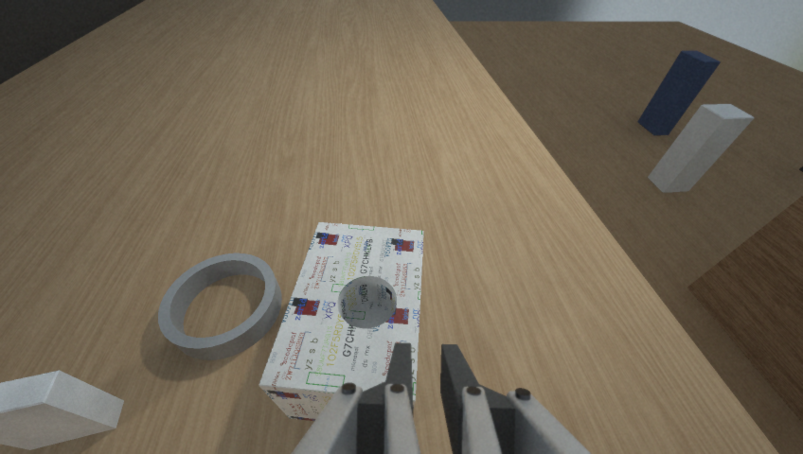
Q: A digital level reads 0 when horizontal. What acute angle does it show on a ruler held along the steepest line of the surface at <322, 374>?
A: 0°.
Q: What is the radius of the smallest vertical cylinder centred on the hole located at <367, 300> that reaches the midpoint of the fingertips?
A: 0.068 m.
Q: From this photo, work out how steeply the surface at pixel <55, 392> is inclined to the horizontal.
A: 89°.
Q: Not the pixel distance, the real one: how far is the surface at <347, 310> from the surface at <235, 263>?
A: 0.134 m.
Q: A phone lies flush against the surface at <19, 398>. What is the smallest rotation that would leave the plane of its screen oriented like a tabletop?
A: 0°.
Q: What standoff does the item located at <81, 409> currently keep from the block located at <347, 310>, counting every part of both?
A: 0.121 m.
